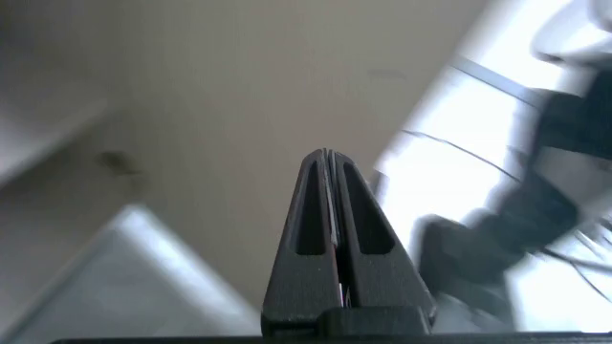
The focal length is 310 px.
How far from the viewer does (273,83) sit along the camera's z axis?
0.397 metres

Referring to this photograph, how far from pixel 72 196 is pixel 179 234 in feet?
0.731

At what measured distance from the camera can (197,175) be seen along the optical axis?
21.50 inches

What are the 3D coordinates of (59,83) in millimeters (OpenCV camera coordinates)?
(-373, -140, 466)

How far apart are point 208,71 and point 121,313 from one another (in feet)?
1.734

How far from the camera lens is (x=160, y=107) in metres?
0.461

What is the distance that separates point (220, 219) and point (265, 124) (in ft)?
0.887

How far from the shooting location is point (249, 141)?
0.473m

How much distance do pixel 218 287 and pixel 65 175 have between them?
403 mm

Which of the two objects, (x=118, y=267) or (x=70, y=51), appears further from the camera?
(x=118, y=267)

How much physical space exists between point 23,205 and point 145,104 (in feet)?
1.124

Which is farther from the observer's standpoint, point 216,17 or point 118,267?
point 118,267

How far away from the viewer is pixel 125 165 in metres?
0.579

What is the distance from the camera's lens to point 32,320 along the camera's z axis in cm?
55.9

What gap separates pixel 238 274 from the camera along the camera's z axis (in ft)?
2.431

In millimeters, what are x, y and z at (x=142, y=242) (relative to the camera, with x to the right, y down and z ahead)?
(-381, 155, 720)

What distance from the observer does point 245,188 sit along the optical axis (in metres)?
0.547

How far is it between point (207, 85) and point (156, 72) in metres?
0.074

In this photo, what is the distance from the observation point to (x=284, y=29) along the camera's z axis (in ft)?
1.144

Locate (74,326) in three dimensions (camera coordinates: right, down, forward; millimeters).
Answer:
(-437, 285, 580)
